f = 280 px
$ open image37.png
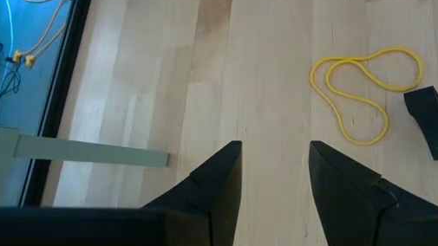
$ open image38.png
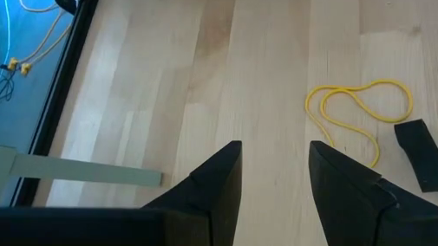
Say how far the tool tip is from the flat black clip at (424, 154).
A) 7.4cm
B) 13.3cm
B

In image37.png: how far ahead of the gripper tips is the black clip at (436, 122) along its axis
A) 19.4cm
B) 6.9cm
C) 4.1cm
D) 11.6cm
B

